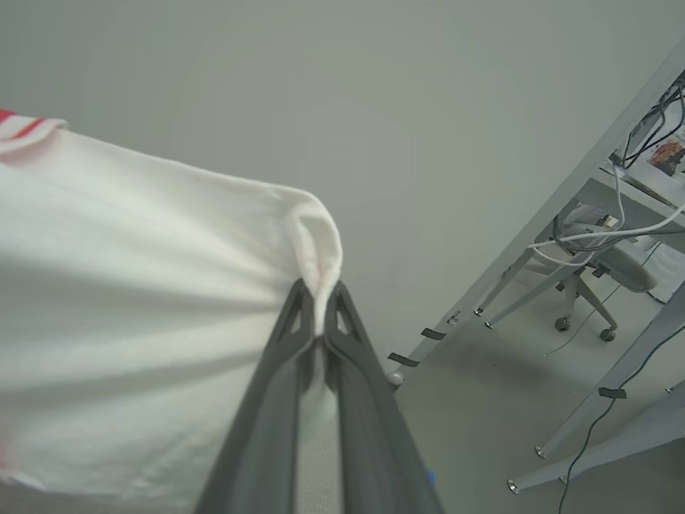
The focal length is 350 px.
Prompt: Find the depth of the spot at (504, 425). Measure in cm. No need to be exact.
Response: 119

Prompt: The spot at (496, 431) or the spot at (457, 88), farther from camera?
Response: spot at (496, 431)

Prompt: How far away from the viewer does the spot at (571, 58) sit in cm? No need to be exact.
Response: 45

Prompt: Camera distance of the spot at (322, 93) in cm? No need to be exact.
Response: 47

